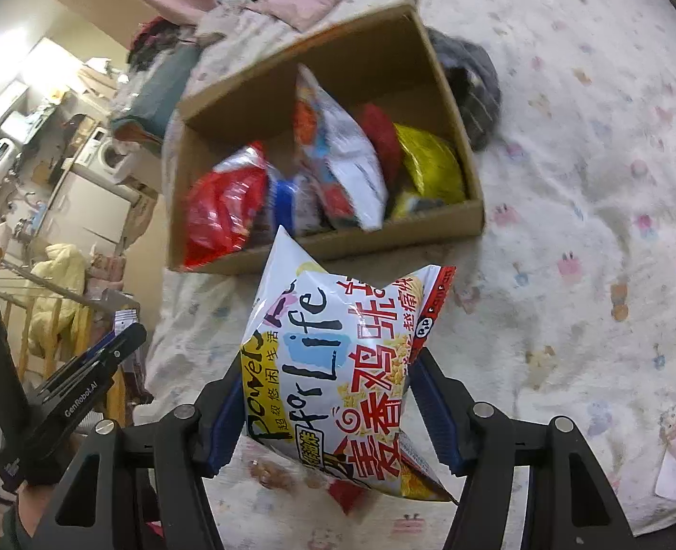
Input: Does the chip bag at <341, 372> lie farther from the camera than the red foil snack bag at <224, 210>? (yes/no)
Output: no
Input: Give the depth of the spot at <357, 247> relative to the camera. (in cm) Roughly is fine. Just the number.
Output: 22
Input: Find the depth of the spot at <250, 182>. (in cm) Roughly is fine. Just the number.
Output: 24
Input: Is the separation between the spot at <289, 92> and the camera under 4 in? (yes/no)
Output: no
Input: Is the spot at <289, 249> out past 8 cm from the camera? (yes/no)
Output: yes
